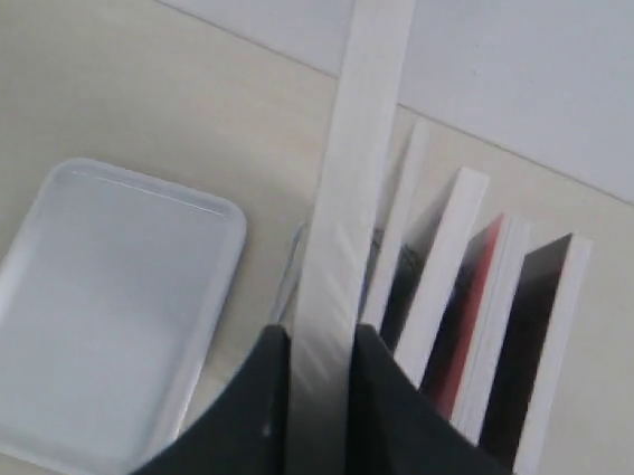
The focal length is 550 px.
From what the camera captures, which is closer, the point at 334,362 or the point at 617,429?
the point at 334,362

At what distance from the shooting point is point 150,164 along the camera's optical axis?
0.545 metres

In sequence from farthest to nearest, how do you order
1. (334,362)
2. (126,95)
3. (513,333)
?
(126,95), (513,333), (334,362)

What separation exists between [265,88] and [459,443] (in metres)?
0.548

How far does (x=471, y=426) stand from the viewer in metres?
0.286

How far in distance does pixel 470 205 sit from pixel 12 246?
1.333 feet

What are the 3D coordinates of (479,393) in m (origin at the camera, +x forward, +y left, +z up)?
(0.291, -0.084, -0.081)

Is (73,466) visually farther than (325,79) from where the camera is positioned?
No

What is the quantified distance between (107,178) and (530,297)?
394 mm

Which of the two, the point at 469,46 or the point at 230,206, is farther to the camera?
the point at 230,206

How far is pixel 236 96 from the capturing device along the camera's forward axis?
0.579 meters

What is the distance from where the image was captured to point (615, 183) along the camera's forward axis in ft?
1.838

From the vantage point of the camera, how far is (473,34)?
18.37 inches

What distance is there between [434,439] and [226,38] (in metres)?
0.592

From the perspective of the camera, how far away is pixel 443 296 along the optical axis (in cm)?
30.7

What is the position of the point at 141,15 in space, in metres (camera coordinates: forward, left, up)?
(0.603, 0.193, 0.244)

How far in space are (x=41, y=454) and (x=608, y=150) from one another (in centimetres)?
56.2

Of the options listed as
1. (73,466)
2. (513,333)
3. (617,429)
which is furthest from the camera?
(617,429)

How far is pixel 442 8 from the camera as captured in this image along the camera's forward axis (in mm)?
456

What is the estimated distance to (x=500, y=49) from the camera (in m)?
0.470

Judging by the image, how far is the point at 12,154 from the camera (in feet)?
1.759

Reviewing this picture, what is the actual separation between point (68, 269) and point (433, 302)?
0.349 metres

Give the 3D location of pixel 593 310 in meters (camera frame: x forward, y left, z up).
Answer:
(0.532, -0.264, -0.069)
